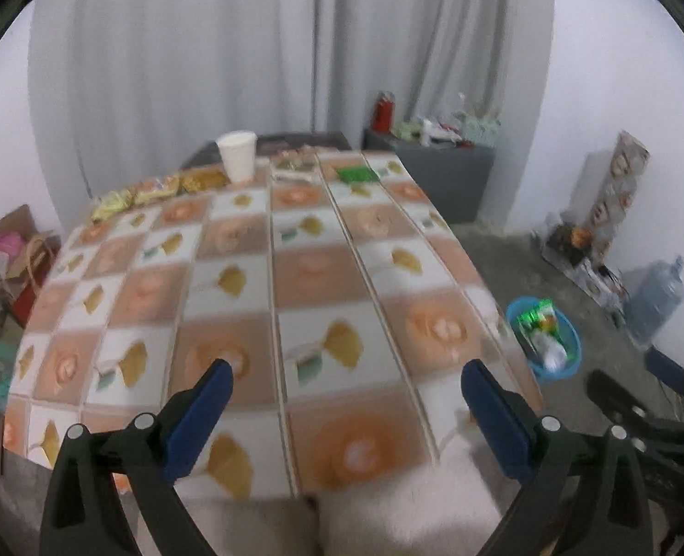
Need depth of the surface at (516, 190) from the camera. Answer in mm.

1164

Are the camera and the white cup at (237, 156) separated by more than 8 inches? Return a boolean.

true

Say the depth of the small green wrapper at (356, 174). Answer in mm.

513

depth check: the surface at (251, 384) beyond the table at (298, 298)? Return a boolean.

false

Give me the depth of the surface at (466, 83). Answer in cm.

114.9

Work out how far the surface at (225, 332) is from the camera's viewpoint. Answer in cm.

24.4

